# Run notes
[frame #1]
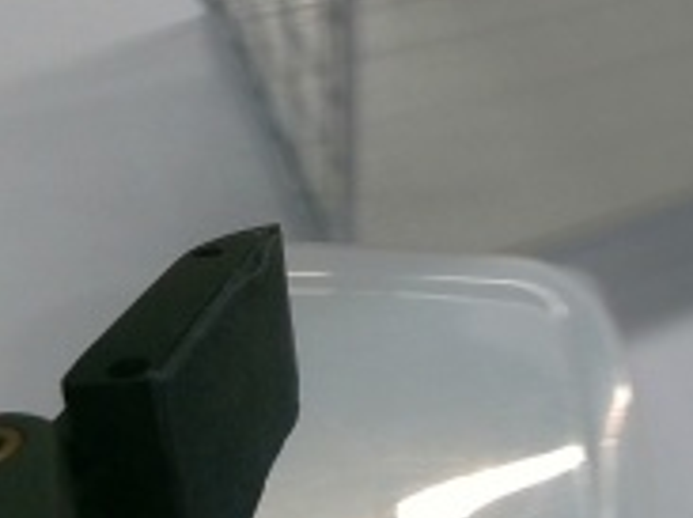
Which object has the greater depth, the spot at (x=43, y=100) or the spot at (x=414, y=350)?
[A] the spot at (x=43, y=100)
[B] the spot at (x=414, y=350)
A
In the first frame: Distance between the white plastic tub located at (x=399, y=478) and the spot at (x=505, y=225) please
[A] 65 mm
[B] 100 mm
B
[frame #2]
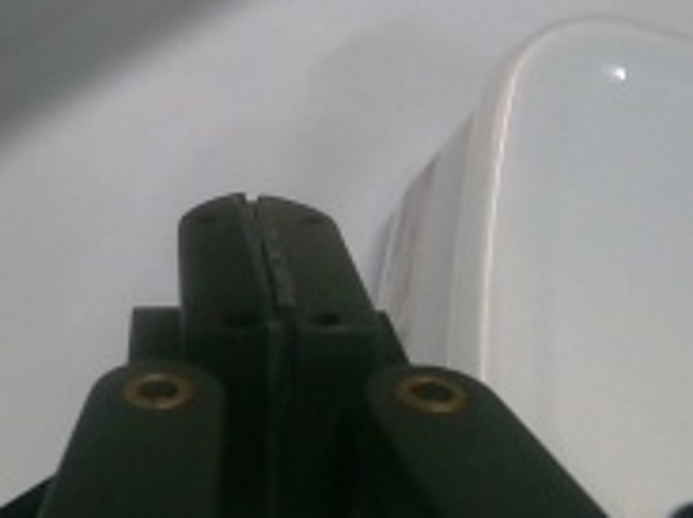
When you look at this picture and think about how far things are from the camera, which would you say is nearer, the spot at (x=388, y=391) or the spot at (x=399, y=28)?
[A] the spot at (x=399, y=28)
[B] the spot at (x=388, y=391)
B
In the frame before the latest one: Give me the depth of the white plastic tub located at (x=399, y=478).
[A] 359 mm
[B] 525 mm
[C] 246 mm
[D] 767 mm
C
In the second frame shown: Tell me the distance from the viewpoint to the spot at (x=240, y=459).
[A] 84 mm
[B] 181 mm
A
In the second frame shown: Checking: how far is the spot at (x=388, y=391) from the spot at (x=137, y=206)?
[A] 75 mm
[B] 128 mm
B
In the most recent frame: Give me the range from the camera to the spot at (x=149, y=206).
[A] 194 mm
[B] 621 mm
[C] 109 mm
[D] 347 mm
A
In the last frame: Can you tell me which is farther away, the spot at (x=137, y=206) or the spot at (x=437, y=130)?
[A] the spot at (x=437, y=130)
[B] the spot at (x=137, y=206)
A
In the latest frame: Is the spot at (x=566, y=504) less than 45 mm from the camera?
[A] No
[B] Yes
A
